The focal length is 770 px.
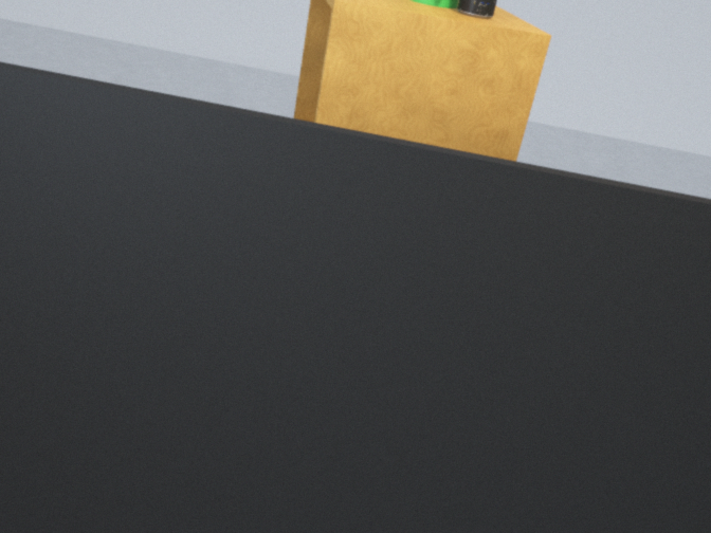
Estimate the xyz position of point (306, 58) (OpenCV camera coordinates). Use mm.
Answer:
(-79, -335, 1245)

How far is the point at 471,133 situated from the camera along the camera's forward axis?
3.642ft

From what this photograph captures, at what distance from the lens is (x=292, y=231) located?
0.890 m

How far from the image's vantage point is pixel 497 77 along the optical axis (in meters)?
1.077

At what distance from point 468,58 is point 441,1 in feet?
0.401

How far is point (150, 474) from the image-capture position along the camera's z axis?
41.87 inches

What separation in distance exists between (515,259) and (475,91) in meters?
0.308

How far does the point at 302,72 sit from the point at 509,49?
0.356 metres

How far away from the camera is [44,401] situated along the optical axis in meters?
1.021

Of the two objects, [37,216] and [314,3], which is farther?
[314,3]

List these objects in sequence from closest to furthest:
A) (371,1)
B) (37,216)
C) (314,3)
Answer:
1. (37,216)
2. (371,1)
3. (314,3)

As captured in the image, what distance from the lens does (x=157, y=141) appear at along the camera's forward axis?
854 millimetres

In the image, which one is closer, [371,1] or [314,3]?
[371,1]

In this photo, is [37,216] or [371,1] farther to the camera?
[371,1]

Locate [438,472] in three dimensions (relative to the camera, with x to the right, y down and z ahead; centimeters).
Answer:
(11.1, 27.4, 102.9)

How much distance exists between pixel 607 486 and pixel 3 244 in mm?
823

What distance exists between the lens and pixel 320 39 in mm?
1234

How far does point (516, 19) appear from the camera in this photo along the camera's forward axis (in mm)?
1158

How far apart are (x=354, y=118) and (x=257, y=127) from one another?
0.261 metres

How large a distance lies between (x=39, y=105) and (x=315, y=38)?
0.514m

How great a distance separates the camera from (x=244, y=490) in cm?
106.5

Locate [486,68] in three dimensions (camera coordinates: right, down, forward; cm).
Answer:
(18.1, -27.5, 106.8)

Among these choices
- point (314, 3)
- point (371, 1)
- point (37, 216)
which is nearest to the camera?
point (37, 216)
